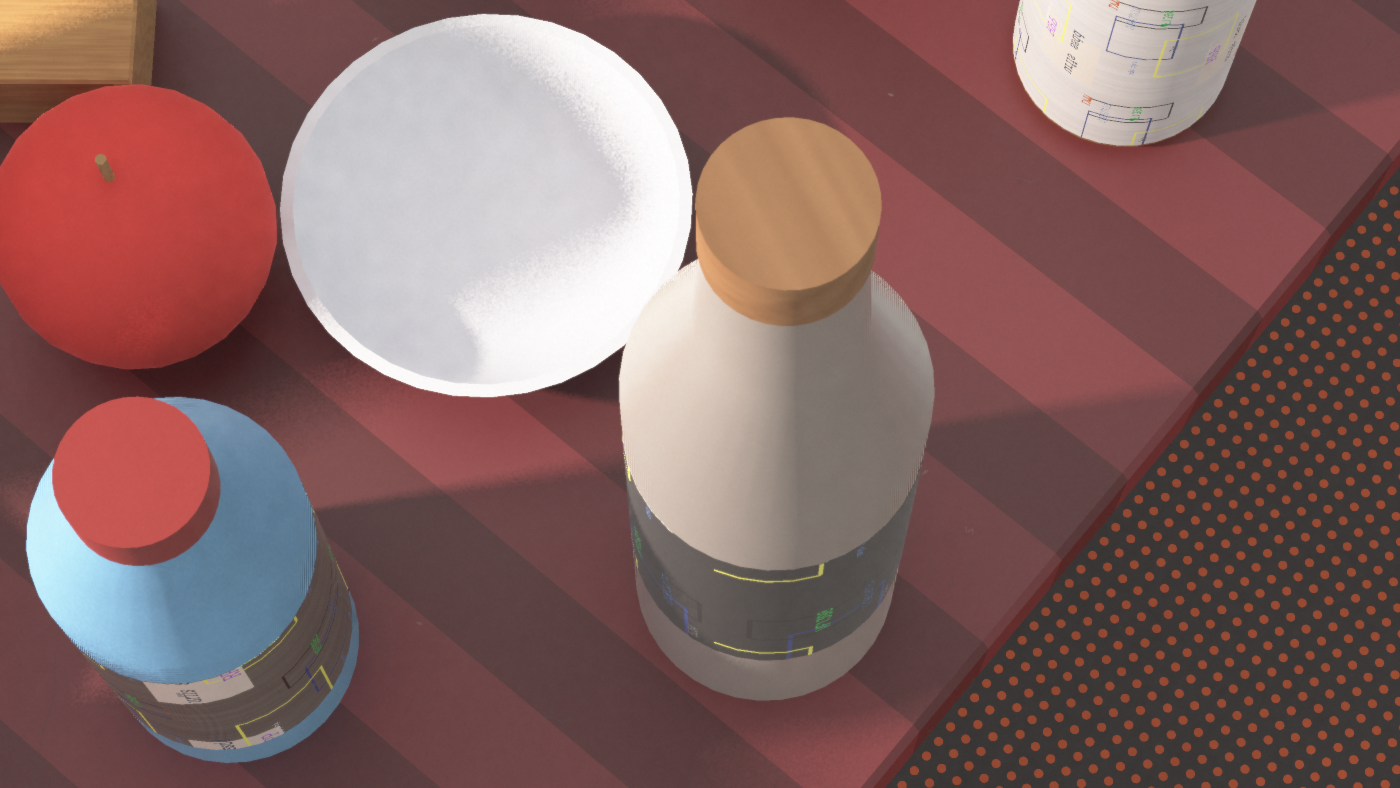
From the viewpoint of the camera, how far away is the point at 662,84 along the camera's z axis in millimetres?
751

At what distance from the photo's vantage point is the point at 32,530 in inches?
24.21

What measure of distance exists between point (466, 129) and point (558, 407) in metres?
0.073

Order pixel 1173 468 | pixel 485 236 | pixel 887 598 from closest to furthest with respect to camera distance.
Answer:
pixel 887 598, pixel 485 236, pixel 1173 468

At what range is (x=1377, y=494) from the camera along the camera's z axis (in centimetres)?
138.3

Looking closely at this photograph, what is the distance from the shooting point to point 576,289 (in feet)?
2.394

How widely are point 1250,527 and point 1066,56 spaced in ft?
2.309

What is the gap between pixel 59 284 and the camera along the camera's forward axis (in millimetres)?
680

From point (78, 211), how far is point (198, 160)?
29 millimetres

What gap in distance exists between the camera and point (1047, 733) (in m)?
1.349

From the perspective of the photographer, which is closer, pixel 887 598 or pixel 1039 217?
pixel 887 598

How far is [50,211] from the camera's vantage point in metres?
0.678

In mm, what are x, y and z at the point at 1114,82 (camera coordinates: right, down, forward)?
(96, -72, 707)

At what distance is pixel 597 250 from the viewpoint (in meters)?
0.732

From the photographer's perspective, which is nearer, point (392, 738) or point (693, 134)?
point (392, 738)

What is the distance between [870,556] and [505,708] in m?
0.127

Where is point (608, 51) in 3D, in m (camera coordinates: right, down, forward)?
(-0.022, -0.081, 0.725)
